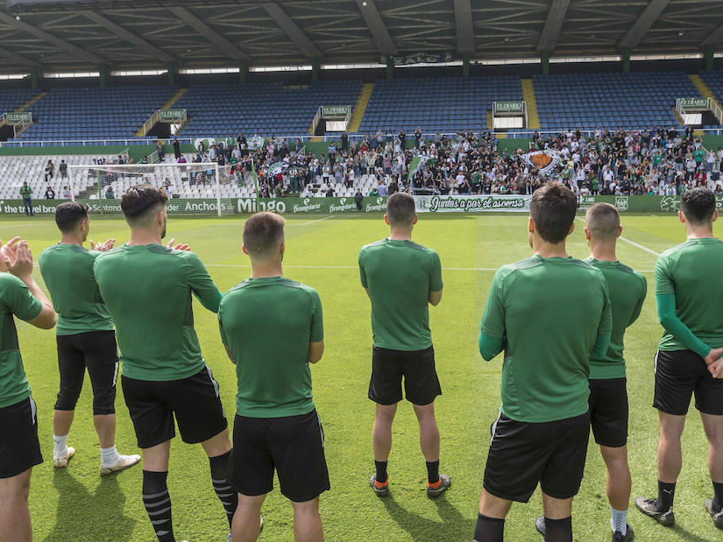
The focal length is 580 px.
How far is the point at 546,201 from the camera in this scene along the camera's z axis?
114 inches

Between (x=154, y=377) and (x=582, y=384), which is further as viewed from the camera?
(x=154, y=377)

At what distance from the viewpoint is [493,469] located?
118 inches

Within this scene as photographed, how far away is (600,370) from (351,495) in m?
2.27

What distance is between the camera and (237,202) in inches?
1357

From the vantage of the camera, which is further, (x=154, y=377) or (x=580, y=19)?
(x=580, y=19)

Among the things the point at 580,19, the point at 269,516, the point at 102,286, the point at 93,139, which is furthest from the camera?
the point at 93,139

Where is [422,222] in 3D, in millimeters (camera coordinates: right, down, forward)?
(2870, -2203, 26164)

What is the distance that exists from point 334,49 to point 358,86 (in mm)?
3411

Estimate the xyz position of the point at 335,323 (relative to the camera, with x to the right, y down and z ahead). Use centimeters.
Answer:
(-41, 88, 976)

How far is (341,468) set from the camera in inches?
200

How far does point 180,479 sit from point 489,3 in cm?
3786

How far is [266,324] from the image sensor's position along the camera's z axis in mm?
3090

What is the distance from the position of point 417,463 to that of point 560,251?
2.88 m

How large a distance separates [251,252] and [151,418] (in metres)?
1.46

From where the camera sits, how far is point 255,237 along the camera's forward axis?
3.14 meters

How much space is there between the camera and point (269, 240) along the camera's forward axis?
10.4 feet

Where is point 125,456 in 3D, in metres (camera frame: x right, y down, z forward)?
(-2.11, 1.68, 5.42)

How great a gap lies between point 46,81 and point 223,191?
2845 cm

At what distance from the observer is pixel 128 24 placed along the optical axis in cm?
4114

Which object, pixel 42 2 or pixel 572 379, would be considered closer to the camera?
pixel 572 379

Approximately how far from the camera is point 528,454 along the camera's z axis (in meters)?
2.94

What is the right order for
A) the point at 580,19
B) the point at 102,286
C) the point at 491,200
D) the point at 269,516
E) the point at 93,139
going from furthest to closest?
the point at 93,139, the point at 580,19, the point at 491,200, the point at 269,516, the point at 102,286
